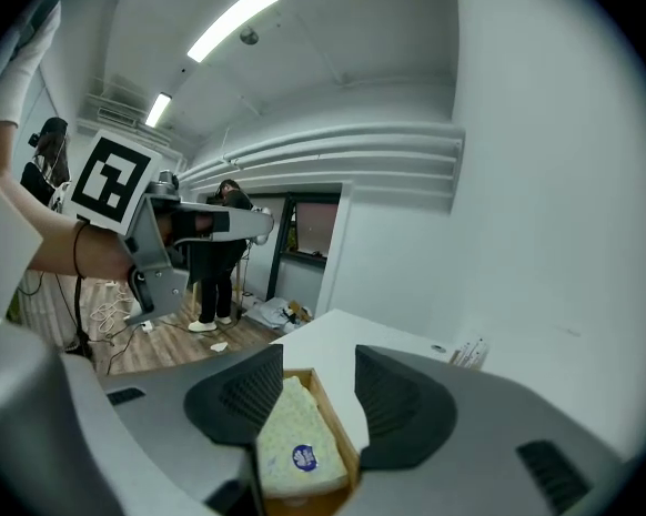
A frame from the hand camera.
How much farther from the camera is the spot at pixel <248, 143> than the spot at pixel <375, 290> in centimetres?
59
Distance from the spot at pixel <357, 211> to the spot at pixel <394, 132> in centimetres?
71
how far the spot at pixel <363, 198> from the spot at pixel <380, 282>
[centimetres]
77
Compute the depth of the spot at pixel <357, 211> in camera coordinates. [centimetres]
149
